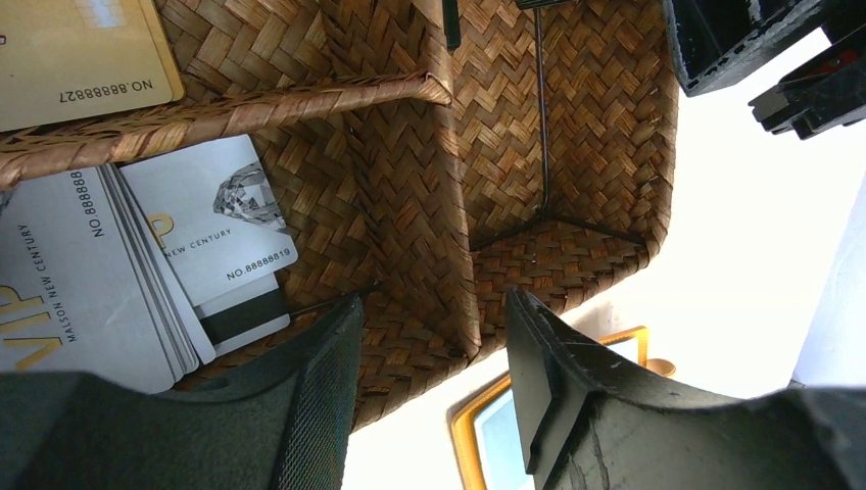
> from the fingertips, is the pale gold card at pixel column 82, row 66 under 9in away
yes
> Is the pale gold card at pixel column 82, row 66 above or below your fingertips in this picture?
above
